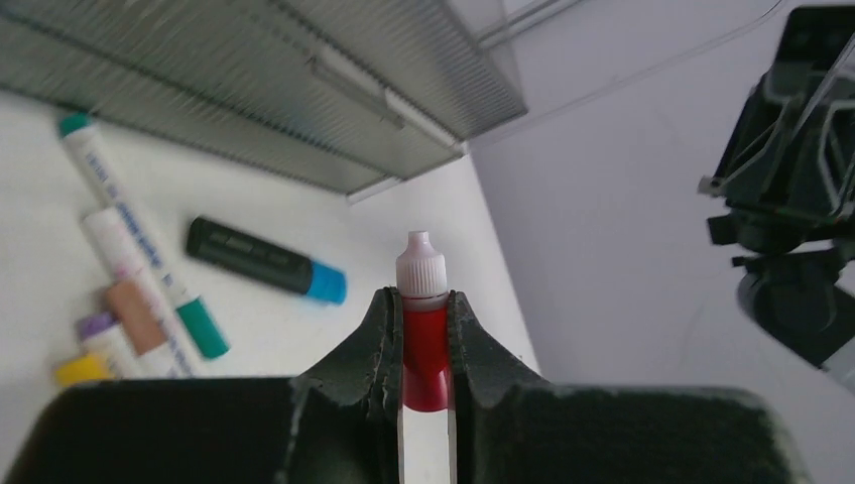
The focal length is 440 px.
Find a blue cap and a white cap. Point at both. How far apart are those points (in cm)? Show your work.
Blue cap: pixel (327, 284), depth ~ 27.6 cm
White cap: pixel (421, 272), depth ~ 12.5 cm
Offset in the image plane ~ 6.6 cm
Depth offset = 27.6 - 12.5 = 15.1 cm
Total distance = sqrt(offset in the image plane**2 + depth offset**2) = sqrt(6.6**2 + 15.1**2) = 16.5 cm
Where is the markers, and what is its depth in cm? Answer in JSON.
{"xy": [131, 262], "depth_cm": 18.1}
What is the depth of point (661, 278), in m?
0.672
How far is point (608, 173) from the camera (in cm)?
69.3
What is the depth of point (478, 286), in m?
0.551
